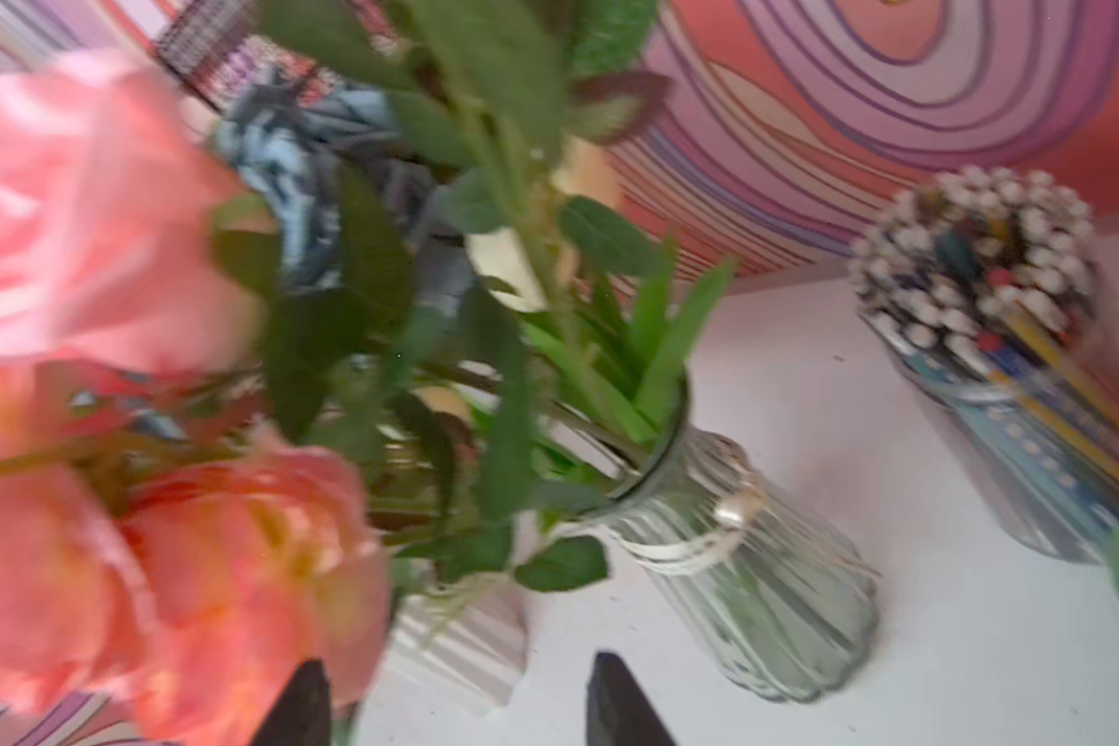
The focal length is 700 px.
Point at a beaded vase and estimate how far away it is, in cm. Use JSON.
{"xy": [766, 577], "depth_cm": 36.6}
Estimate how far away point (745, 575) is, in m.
0.362
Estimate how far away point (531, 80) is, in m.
0.148
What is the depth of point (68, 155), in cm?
10.8
